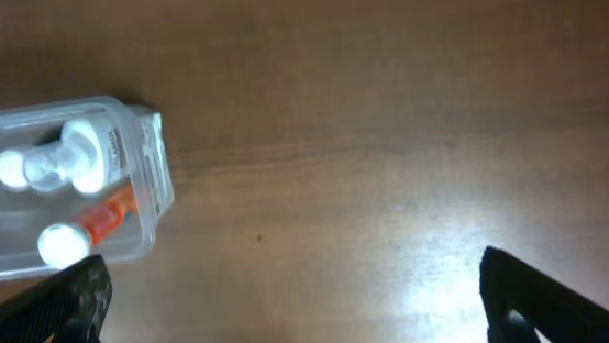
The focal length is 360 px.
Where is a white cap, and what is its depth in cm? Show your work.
Location: (65, 240)
Edge pixels: (41, 254), (86, 232)
Apparent size = sqrt((86 - 41)^2 + (254 - 232)^2) = 50 px
True size: about 3.6 cm
Distance from the camera = focal length * true size / apparent size = 360 * 3.6 / 50 = 25.9 cm
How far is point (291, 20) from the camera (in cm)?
35.6
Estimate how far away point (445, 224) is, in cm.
38.4
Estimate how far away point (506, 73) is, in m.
0.359
